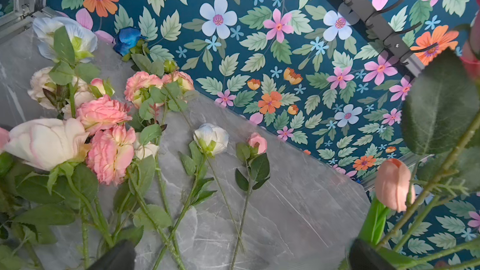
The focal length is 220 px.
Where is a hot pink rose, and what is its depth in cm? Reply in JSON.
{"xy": [102, 113], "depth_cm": 29.6}
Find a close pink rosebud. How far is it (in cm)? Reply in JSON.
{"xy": [393, 172], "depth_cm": 20.0}
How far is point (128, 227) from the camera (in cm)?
30.8
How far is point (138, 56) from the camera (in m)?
0.469
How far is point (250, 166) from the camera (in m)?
0.513
